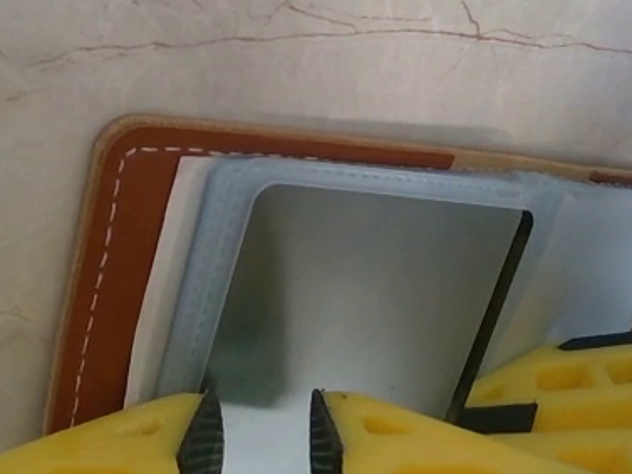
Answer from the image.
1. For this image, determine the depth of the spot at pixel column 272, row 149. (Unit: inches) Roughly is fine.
About 3 inches.
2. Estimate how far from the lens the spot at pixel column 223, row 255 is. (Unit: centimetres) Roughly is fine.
9 centimetres, roughly.
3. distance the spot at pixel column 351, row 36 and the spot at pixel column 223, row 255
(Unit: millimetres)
~34 millimetres
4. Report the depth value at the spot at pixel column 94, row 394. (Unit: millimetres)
The depth is 86 millimetres.
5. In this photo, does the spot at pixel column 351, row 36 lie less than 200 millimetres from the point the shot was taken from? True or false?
true
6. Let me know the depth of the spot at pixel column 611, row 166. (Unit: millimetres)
Estimated at 149 millimetres.
